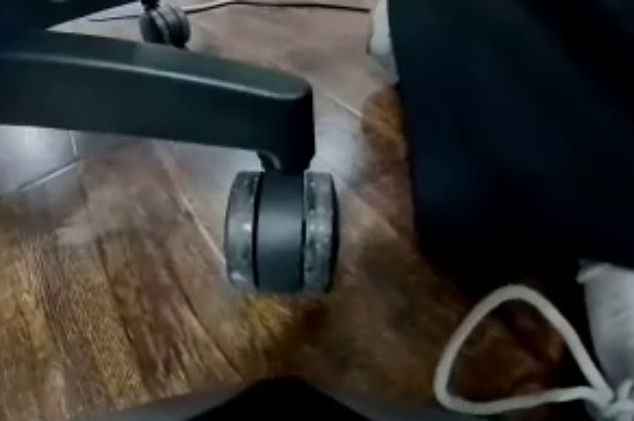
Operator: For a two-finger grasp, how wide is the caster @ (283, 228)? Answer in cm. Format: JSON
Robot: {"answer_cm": 4.5}
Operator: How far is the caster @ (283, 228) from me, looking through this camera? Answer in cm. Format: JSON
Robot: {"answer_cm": 13.0}
